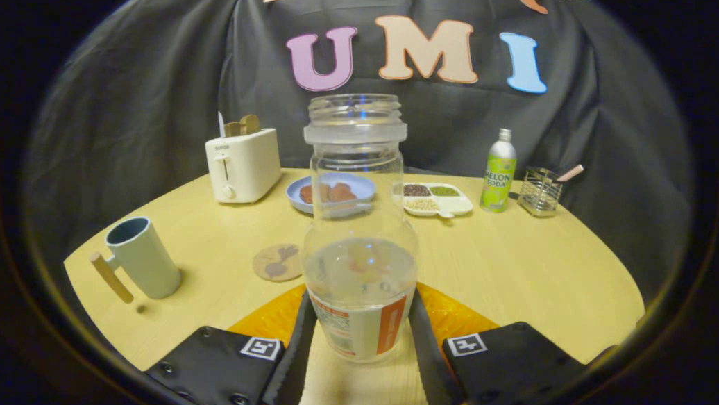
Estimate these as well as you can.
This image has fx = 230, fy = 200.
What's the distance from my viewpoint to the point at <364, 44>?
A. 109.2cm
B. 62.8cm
B
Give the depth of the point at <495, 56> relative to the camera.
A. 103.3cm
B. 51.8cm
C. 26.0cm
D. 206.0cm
B
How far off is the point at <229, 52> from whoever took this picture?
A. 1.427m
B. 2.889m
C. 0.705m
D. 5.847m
C
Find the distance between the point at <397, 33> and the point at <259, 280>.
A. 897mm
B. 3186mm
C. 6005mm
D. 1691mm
A
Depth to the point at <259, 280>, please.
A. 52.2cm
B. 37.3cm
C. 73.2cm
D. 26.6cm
D
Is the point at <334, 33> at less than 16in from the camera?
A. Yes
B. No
B
